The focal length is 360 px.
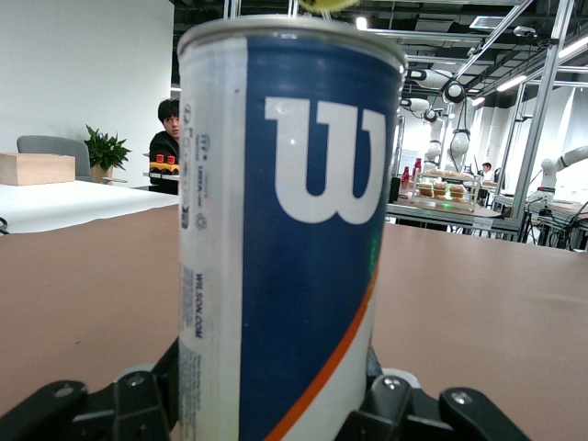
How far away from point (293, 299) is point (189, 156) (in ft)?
0.138

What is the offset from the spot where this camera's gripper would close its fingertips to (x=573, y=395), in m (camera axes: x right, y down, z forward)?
(0.261, 0.093, 0.156)

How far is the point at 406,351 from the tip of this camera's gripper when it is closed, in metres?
0.247

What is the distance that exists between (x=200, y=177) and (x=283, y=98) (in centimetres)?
2.6

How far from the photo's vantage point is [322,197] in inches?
3.19

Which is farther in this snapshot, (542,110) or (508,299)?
(542,110)

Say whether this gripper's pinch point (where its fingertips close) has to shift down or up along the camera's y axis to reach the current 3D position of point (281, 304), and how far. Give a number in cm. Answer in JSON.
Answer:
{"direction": "up", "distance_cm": 4.4}

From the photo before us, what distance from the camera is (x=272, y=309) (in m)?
0.083

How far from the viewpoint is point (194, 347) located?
3.58 inches

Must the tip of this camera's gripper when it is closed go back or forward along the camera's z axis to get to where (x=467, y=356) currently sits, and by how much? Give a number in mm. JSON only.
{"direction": "forward", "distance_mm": 205}

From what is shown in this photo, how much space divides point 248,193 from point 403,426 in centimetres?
7.3

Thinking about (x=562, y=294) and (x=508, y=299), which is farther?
(x=562, y=294)

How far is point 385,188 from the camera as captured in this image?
9.3cm

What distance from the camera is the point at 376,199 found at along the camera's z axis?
9.0cm

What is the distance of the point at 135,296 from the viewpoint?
1.374 ft

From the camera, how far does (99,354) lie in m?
0.301

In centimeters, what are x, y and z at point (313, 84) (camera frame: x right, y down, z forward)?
(0.4, -3.0, 7.6)

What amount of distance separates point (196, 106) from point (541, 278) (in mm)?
803

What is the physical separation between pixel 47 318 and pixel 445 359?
399mm

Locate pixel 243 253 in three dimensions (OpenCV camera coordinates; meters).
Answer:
(-0.012, 0.007, 0.082)

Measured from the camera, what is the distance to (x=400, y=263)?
693 millimetres

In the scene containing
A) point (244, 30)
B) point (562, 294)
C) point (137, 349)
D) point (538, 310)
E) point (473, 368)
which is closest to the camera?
point (244, 30)

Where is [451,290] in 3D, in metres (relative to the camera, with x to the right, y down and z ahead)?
(0.247, 0.106, 0.567)

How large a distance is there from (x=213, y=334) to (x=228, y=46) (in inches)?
2.62

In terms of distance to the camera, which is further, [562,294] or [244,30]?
[562,294]

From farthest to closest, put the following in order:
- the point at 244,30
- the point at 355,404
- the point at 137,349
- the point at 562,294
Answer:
the point at 562,294, the point at 137,349, the point at 355,404, the point at 244,30

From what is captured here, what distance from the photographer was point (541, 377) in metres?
0.345
